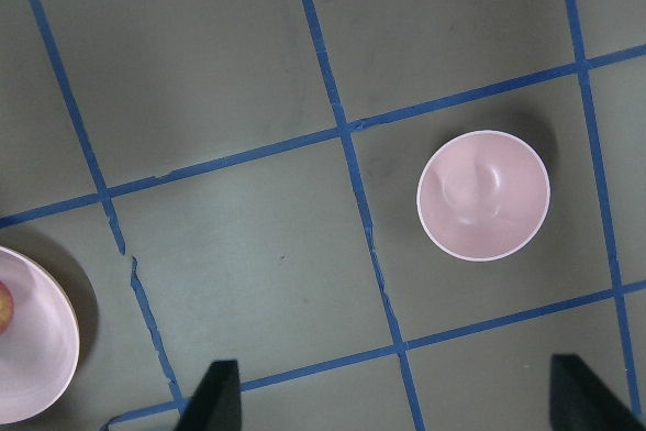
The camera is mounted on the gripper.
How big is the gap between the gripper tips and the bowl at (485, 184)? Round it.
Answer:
37 centimetres
